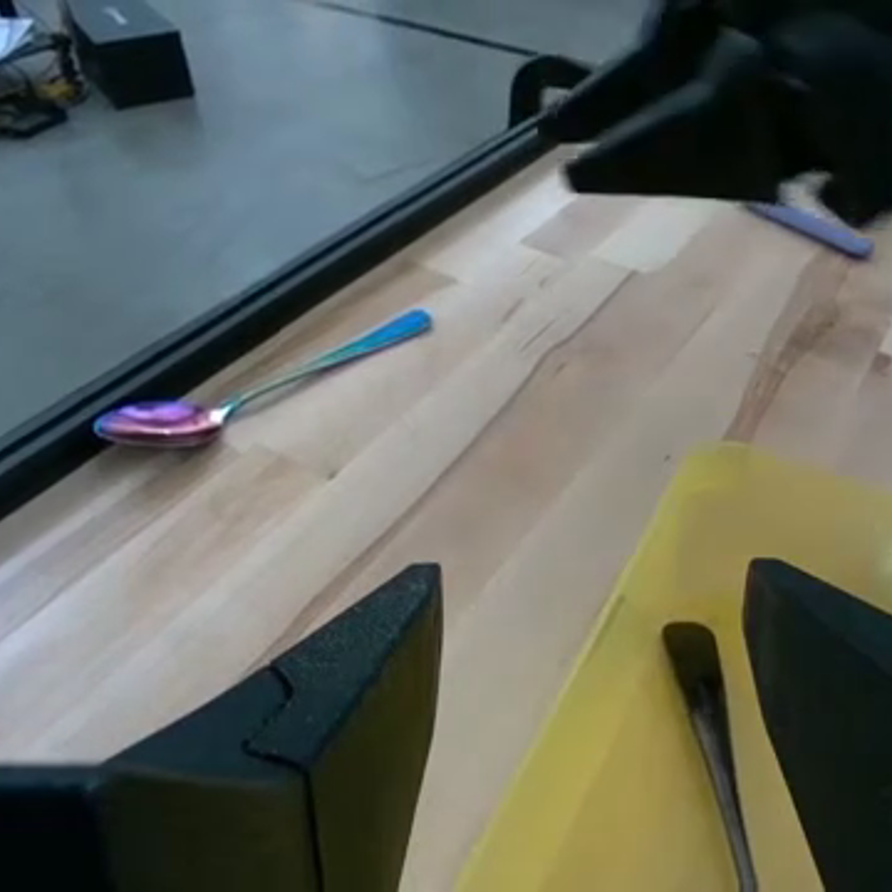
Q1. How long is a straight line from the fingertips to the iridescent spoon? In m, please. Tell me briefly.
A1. roughly 0.296 metres

